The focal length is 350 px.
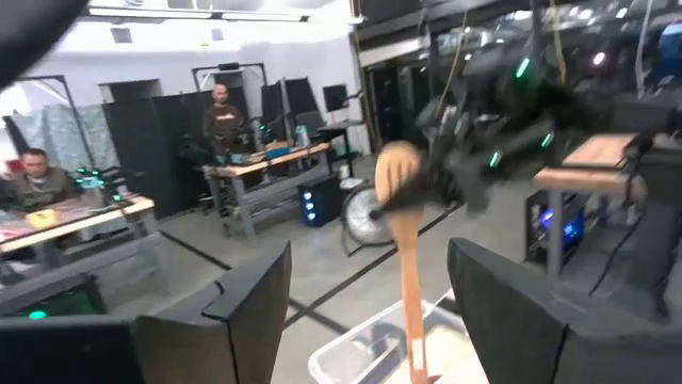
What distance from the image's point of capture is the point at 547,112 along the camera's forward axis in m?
0.369

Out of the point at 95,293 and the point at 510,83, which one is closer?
the point at 510,83

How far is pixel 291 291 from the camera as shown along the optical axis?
2699 mm

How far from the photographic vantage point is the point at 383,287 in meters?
2.569

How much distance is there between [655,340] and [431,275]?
9.038 feet

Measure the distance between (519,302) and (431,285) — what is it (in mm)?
2611

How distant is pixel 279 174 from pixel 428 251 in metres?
1.803

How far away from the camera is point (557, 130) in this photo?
0.369 meters

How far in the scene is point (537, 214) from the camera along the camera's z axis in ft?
7.980

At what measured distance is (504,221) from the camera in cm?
339.0

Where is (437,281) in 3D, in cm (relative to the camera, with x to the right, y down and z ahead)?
(69.9, 63.4, 255.8)

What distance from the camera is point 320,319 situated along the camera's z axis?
230.8cm

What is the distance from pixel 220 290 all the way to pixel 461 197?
0.945ft

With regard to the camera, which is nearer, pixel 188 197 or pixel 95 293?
pixel 95 293

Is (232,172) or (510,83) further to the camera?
(232,172)

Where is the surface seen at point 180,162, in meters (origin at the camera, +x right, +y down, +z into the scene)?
(-2.252, -0.455, 4.764)

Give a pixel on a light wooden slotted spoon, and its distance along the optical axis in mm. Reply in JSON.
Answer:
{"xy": [402, 218], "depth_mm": 376}

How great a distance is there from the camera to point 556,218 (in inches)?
73.88
